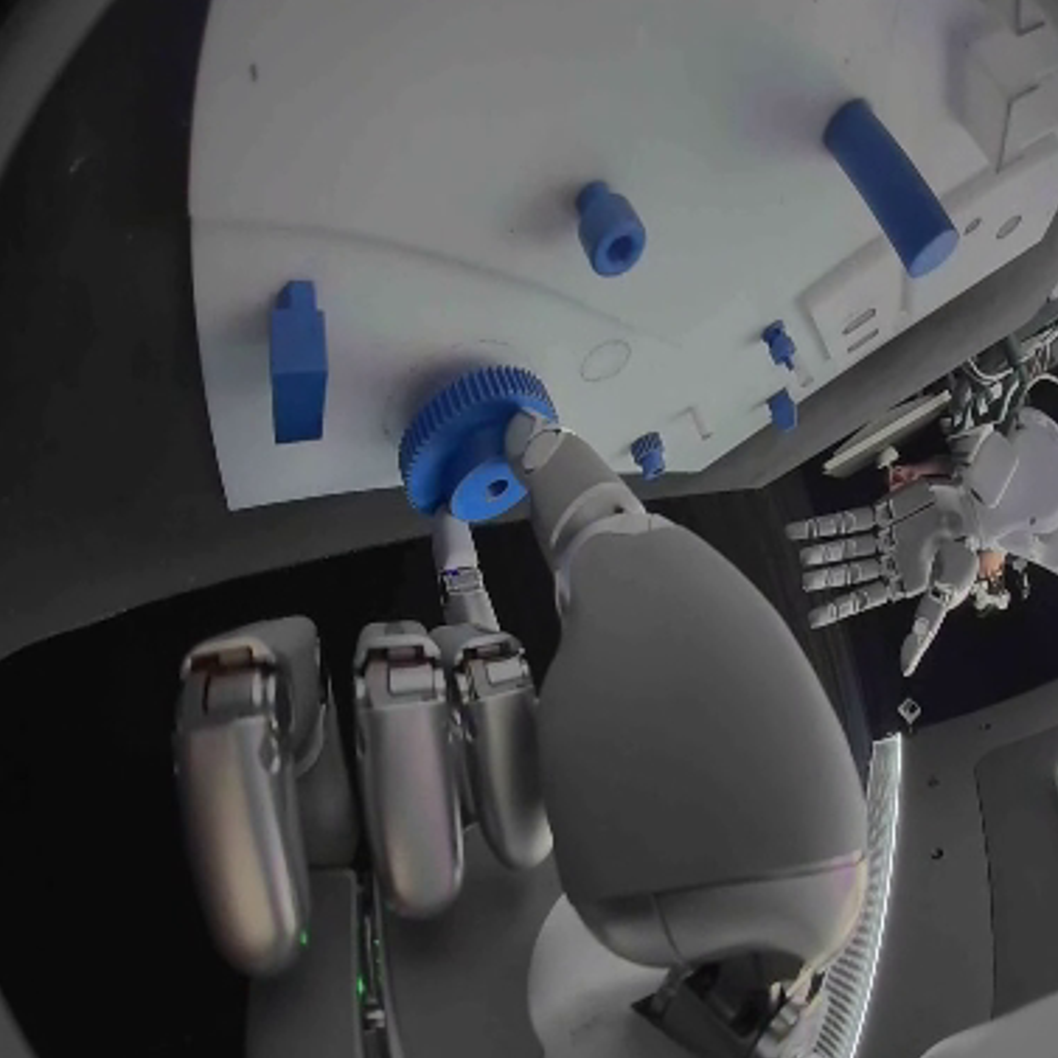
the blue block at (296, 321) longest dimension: 0.03 m
